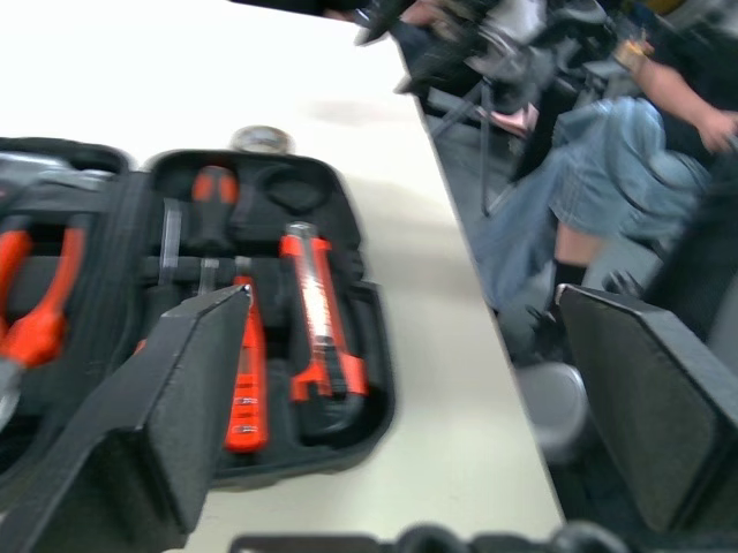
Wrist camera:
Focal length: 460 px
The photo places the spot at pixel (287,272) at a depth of 28 centimeters.
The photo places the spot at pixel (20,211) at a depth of 27 centimeters.
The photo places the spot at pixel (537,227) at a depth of 103 centimeters.
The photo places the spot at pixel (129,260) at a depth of 25 centimeters.
